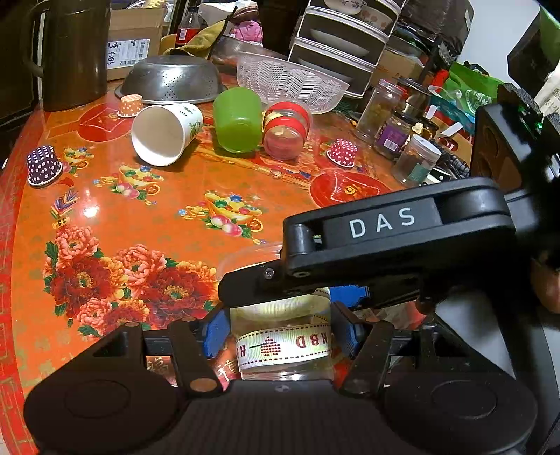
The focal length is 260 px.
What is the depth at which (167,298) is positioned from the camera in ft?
0.58

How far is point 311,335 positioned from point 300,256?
0.199ft

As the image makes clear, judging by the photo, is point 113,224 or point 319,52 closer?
point 113,224

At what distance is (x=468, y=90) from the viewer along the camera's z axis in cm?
66.5

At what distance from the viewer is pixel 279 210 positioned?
27.7cm

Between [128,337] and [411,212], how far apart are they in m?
0.11

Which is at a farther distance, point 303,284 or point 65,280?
point 65,280

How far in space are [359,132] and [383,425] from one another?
0.57 m

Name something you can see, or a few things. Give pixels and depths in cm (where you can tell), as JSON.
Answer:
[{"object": "steel colander", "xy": [172, 81], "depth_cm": 37.9}, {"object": "clear plastic cup", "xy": [284, 345]}, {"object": "white basket", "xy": [291, 82], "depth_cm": 39.5}, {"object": "green cup", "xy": [238, 121], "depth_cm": 28.5}, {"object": "clear red-banded cup", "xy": [285, 131]}, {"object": "orange table", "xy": [158, 217], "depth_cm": 22.3}]

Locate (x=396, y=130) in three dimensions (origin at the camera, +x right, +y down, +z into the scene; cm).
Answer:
(23.1, -23.2, 44.3)

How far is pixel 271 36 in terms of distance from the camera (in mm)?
1056

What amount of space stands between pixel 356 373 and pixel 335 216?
0.154ft

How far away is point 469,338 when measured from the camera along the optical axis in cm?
8.9

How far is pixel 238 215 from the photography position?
255 millimetres

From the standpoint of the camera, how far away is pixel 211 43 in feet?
1.68

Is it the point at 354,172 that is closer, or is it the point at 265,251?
the point at 265,251

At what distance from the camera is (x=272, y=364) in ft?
0.38

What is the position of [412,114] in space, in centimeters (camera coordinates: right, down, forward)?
(36.2, -36.4, 57.7)
